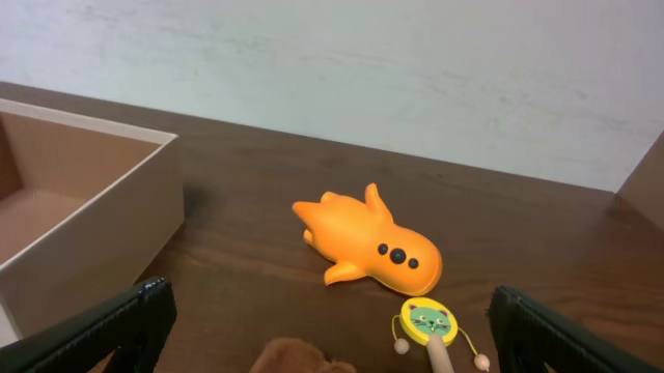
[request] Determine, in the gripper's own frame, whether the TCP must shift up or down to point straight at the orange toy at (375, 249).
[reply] Down.
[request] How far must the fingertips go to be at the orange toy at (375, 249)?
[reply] Roughly 214 millimetres.
